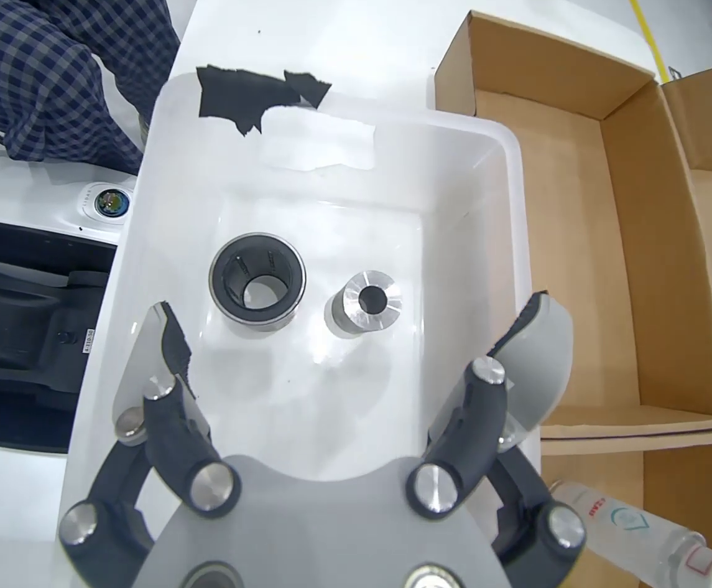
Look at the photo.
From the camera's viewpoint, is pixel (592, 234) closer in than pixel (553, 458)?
No

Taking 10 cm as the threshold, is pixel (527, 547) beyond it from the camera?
No

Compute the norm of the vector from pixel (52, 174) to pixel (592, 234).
71.3 cm

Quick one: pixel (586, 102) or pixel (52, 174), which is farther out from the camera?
Pixel (52, 174)

